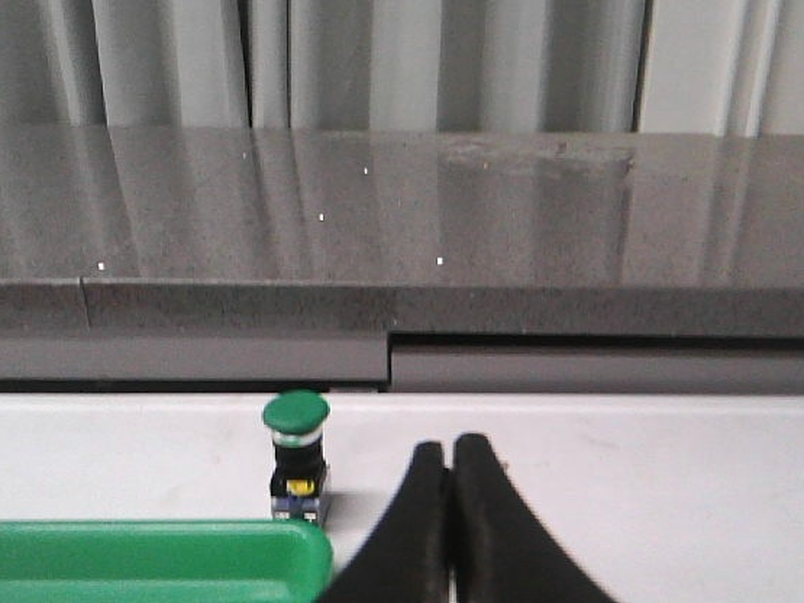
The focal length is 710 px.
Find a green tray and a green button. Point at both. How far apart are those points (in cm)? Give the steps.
Green tray: at (90, 589), depth ≈ 39.2 cm
Green button: at (296, 413), depth ≈ 41.2 cm
Offset across the image ≈ 14.1 cm
Depth offset = 41.2 - 39.2 = 2.0 cm
Total distance = sqrt(offset across the image^2 + depth offset^2) = sqrt(14.1^2 + 2.0^2) = 14.2 cm
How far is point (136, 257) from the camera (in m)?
0.58
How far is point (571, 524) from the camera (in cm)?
44.4
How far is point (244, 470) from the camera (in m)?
0.49
